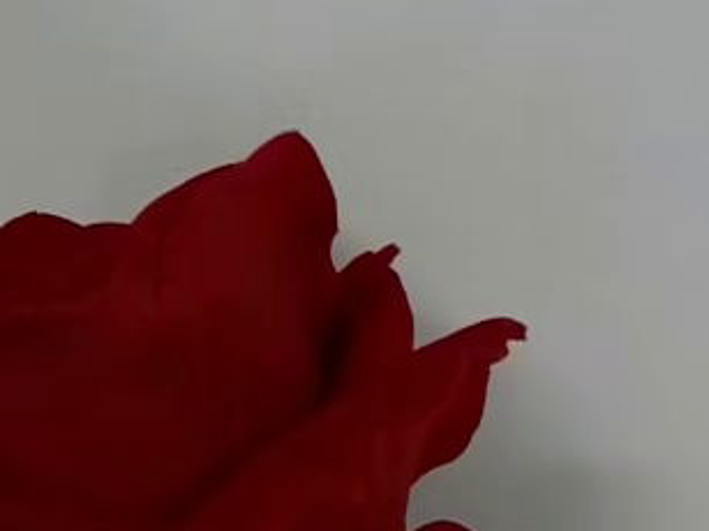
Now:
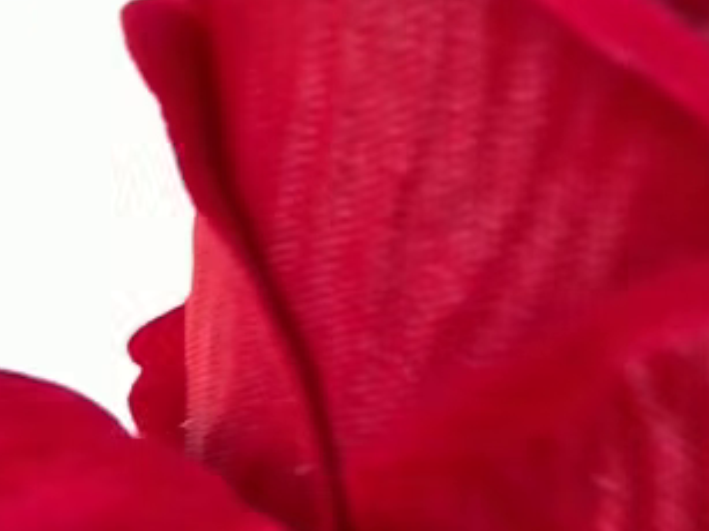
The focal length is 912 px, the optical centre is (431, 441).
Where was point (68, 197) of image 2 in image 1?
out of view
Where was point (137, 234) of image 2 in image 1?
out of view
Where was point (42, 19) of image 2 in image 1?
out of view
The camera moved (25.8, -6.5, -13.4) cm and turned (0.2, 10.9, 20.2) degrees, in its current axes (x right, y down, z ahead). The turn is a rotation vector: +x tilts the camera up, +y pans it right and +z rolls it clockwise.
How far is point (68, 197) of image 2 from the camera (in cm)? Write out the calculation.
Same point in image 1: out of view, so can't triangulate
Estimated depth ≈ 31.0 cm
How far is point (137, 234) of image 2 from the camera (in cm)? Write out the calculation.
Same point in image 1: out of view, so can't triangulate
Estimated depth ≈ 31.6 cm
